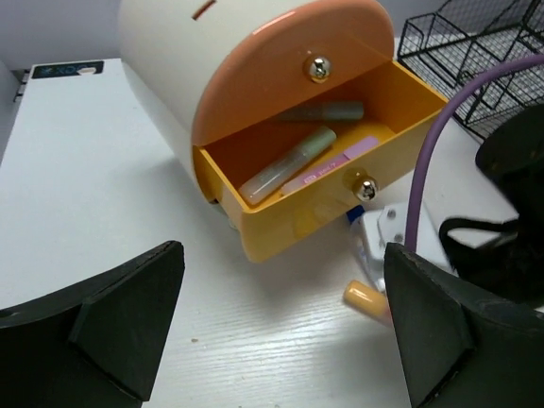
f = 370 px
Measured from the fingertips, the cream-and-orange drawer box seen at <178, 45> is 21.5 centimeters away.
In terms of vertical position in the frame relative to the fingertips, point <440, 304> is further down.
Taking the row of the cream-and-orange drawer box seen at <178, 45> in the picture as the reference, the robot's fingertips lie below it.
